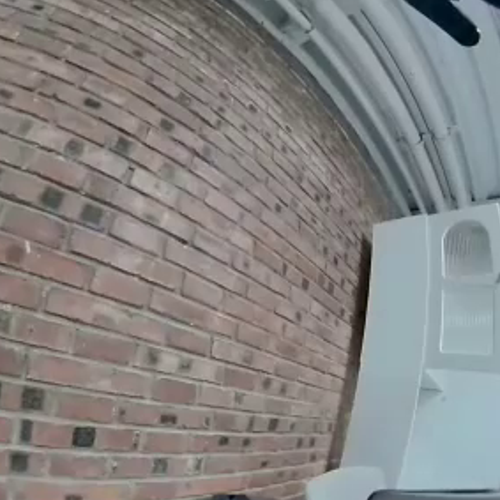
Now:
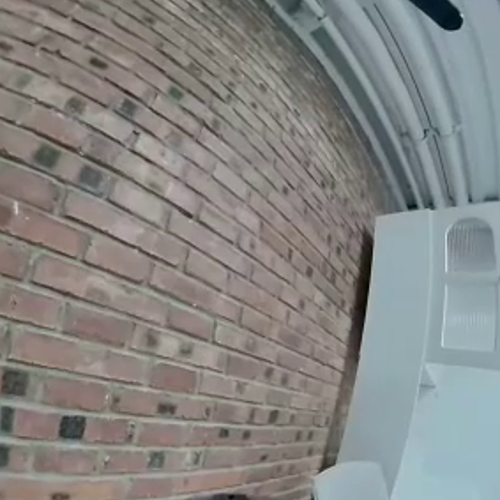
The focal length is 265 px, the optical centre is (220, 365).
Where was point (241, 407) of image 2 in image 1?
[240, 416]
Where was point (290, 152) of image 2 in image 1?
[282, 170]
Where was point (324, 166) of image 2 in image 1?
[318, 180]
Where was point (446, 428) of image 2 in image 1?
[452, 431]
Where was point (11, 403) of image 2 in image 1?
[30, 417]
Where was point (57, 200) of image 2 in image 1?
[63, 237]
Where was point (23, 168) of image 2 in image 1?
[32, 210]
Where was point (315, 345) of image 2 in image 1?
[314, 354]
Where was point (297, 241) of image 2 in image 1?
[292, 256]
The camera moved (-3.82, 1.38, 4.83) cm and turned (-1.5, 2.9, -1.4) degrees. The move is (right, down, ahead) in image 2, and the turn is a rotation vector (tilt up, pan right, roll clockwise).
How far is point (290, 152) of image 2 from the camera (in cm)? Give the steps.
Same point in image 1: (282, 170)
Lens distortion: too large to triangulate
Depth by eye ≈ 68.1 cm
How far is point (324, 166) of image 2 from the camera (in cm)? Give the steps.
Same point in image 1: (318, 180)
Lens distortion: too large to triangulate
Depth by eye ≈ 81.4 cm
